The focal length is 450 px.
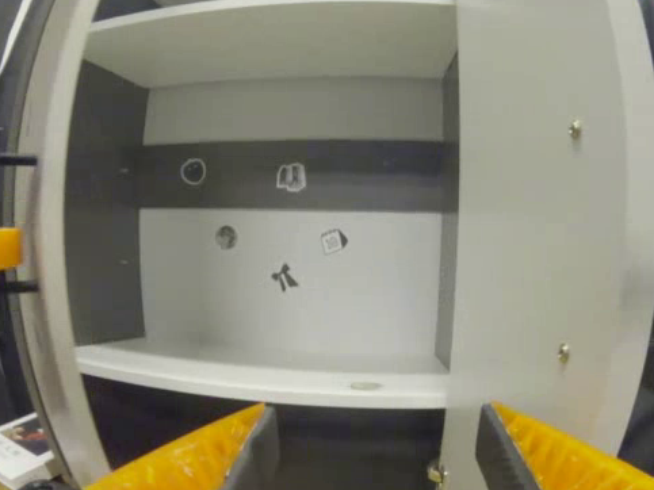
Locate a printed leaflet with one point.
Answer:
[10, 444]

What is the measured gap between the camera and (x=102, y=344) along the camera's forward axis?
57.0cm

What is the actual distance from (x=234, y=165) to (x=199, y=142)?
0.077 m

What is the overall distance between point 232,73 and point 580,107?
0.573m

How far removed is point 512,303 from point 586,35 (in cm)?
15.9

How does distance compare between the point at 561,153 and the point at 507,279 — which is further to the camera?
the point at 507,279

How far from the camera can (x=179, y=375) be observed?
0.460 m

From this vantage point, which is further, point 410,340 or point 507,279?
point 410,340

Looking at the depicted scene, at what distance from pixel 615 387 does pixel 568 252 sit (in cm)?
6.4

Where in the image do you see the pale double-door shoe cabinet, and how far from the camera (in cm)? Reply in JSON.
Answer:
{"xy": [283, 38], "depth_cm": 46.9}

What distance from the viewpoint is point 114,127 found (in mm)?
585

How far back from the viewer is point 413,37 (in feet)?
1.467

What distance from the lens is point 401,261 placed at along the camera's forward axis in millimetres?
634

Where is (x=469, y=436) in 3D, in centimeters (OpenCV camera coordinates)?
(10.5, 16.8, 29.0)

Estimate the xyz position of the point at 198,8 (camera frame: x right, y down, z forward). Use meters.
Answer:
(-0.147, -0.286, 0.389)

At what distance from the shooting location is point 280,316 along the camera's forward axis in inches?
26.45

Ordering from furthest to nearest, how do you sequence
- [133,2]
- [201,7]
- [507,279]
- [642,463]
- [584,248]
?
[642,463]
[133,2]
[201,7]
[507,279]
[584,248]

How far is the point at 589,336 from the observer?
0.129m

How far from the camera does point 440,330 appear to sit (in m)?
0.595
